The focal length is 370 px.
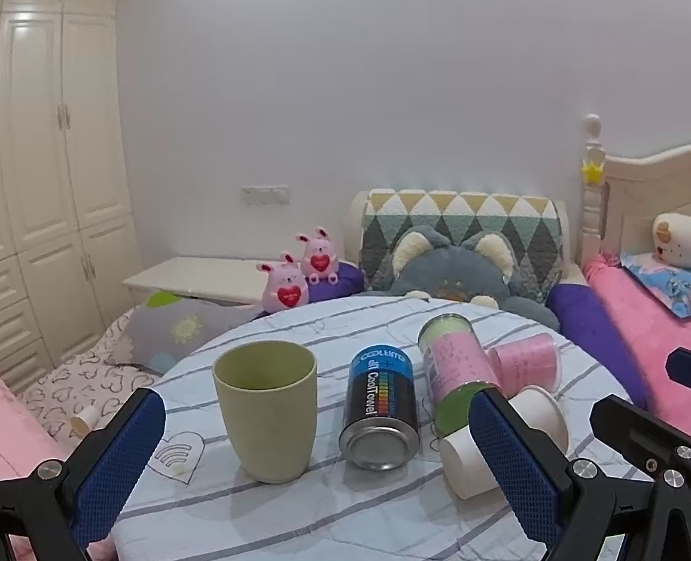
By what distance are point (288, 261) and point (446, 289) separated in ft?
1.412

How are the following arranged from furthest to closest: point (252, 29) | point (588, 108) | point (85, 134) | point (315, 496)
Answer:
point (85, 134)
point (252, 29)
point (588, 108)
point (315, 496)

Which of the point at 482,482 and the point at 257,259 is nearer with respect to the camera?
the point at 482,482

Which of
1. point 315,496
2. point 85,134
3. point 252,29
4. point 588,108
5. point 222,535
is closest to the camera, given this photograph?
point 222,535

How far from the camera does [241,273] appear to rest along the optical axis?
4.928 feet

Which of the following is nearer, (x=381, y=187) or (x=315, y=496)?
(x=315, y=496)

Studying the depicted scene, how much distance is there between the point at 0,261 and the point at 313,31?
1658mm

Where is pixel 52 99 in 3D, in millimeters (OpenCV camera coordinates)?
(-1407, -905, 1218)

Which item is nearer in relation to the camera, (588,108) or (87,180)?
(588,108)

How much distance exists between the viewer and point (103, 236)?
5.444ft

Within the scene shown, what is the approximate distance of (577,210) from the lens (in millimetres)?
1091

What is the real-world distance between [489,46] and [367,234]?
2.604 ft

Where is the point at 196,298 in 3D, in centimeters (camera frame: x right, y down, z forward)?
(-57.0, 6.7, 133.8)

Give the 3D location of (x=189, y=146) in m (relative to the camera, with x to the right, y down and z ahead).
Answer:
(-0.721, -0.638, 1.548)

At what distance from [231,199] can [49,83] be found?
1.175m

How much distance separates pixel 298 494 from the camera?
0.251 meters

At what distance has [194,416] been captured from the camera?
336 mm

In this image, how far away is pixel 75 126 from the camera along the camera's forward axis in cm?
138.6

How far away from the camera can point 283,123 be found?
136.7 cm

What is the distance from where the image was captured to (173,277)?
150.2 centimetres

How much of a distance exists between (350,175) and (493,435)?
1.338m

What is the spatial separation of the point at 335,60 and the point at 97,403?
145.1 centimetres

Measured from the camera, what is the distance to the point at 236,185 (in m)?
1.543
